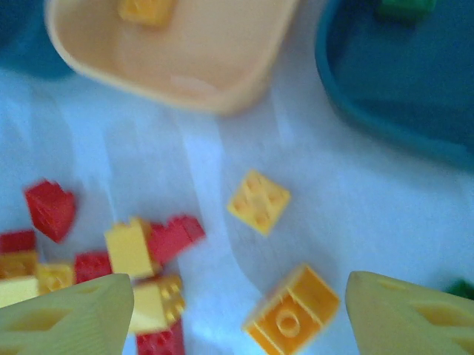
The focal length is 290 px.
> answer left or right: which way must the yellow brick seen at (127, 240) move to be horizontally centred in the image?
right
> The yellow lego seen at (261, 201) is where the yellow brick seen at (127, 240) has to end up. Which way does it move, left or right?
right
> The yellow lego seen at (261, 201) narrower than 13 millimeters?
no
